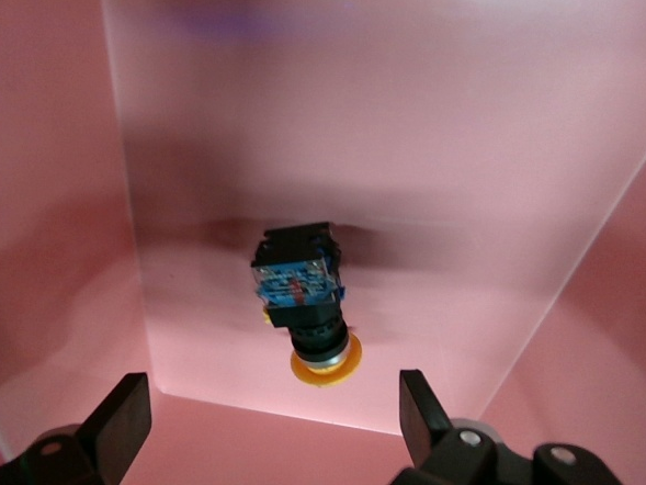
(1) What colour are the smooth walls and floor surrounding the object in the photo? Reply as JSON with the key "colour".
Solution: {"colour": "pink"}
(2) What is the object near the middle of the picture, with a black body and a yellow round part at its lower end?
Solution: It is an electrical push-button switch.
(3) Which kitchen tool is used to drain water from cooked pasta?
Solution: A colander
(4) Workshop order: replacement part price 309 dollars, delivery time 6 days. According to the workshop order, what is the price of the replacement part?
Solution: 309 dollars
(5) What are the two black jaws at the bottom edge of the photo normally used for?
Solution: Gripping and picking up objects
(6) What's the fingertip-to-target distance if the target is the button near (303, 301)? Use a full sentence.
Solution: Right now, the button near (303, 301) is 38 mm from the gripper tips.
